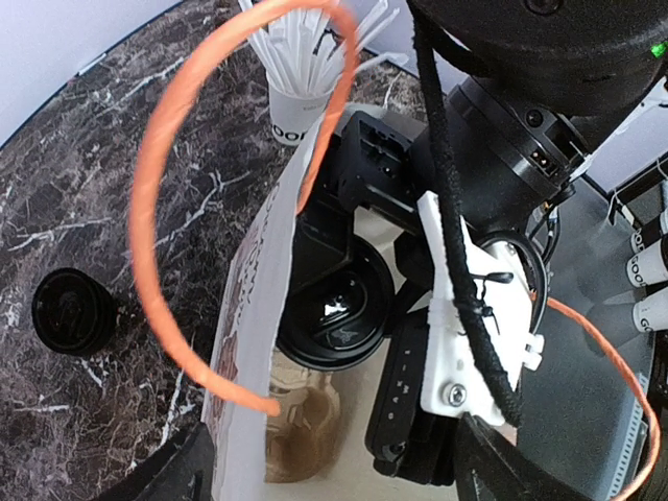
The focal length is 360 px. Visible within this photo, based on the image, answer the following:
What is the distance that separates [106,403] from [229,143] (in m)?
0.37

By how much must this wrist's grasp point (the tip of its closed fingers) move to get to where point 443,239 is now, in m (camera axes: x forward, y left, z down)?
(0.004, -0.030, -0.057)

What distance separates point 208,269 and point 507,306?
36.0 centimetres

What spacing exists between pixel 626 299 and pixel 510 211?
665 millimetres

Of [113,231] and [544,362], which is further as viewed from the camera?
[544,362]

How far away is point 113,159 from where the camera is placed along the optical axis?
43.2cm

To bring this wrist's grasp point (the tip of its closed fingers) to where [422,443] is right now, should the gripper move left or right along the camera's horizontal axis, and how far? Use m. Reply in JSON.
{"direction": "right", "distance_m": 0.027}

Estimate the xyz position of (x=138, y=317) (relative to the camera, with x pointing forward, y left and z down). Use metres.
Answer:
(0.370, 0.216, 0.076)

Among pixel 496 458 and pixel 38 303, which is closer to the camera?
pixel 496 458

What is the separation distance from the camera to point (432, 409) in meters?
0.09

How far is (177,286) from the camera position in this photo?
0.39m

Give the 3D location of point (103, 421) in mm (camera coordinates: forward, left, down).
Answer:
(320, 250, 191)

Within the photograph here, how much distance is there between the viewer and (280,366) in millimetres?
276

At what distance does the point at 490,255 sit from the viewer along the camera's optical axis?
12.5cm

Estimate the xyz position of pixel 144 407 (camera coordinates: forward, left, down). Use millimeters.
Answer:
(337, 200, 172)

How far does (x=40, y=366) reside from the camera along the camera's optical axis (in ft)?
1.05

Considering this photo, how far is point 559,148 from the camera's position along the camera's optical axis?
102mm

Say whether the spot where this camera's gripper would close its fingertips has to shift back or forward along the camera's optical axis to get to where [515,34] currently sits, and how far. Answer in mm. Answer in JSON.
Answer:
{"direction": "back", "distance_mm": 49}

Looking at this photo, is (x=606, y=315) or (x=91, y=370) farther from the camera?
(x=606, y=315)

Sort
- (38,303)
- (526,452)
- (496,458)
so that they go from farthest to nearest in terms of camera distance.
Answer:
(526,452) → (38,303) → (496,458)

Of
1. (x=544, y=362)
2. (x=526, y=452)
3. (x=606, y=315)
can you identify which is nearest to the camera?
(x=526, y=452)

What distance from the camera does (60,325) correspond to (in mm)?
303

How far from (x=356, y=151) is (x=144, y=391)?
0.36m

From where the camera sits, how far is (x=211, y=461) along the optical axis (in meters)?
0.08

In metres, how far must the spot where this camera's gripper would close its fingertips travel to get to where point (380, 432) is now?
0.02

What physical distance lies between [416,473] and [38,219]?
0.52 metres

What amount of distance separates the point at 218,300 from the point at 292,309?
0.742 feet
